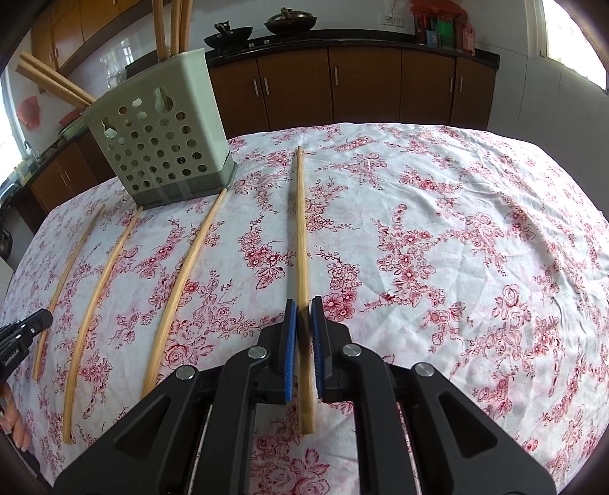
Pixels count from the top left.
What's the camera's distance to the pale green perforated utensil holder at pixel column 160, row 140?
around 16.6 cm
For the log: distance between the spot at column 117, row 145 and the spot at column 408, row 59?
around 139.6 cm
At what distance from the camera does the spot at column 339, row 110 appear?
around 115.6 cm
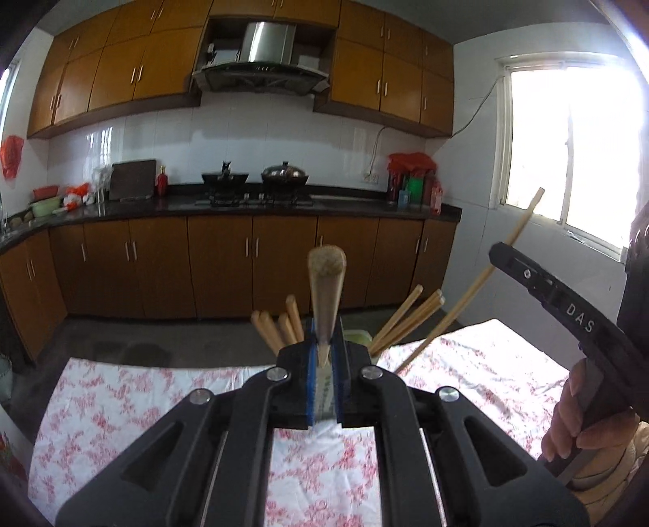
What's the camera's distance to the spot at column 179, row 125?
around 139.3 cm
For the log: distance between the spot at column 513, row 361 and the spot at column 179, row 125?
around 221.0 cm
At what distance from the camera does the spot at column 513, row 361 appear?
around 47.7 cm
